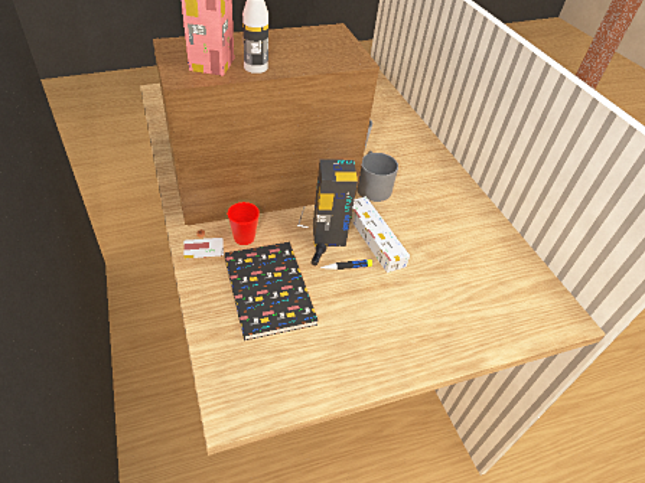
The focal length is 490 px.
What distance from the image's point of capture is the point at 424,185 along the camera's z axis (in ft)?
4.248

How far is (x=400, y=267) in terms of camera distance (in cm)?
108.6

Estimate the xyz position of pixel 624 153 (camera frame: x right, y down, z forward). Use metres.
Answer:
(0.531, -0.157, 0.903)

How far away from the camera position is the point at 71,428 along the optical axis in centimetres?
105.6

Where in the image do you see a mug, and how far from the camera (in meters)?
[377, 183], 1.192 meters

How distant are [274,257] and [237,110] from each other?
31.8 cm

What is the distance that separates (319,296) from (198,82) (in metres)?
0.481

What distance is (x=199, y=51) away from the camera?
888mm

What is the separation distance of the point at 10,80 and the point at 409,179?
0.990m

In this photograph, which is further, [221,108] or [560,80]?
[560,80]

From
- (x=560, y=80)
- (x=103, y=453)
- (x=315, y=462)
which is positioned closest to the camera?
(x=560, y=80)

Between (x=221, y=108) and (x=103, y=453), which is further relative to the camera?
(x=103, y=453)

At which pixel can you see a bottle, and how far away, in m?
(256, 30), 0.875 m

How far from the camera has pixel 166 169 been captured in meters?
1.250

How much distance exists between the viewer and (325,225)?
106.6 centimetres

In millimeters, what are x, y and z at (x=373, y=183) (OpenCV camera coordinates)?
(120, -140, 1195)

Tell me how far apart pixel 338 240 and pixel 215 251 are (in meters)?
0.273

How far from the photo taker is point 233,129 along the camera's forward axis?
97.3 cm

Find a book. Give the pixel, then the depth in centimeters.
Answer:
(269, 290), 99.8 centimeters

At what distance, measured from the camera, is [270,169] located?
1081 millimetres

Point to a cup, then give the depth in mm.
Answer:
(243,215), 1097 mm
